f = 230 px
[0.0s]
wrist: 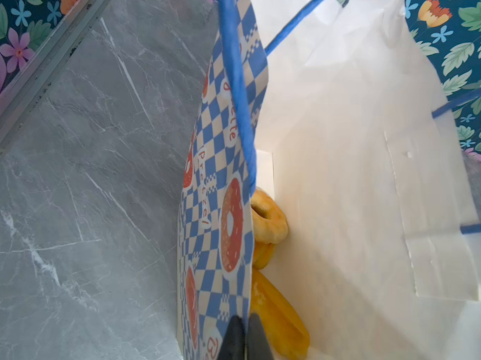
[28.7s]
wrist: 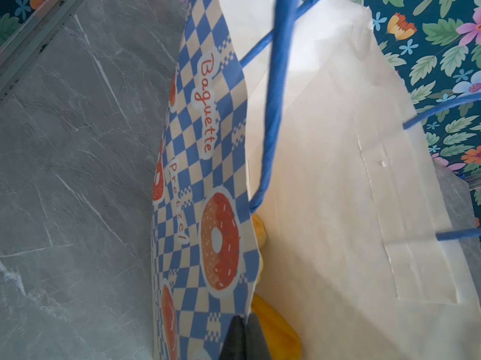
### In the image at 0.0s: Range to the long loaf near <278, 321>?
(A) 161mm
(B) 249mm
(B) 249mm

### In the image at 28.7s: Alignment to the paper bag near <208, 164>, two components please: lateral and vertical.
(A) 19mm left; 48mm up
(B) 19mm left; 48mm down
(A) 19mm left; 48mm up

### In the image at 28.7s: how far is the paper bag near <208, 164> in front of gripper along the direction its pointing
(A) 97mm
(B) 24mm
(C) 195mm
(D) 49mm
(D) 49mm

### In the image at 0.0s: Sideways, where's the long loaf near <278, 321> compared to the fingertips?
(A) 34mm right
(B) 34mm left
(A) 34mm right

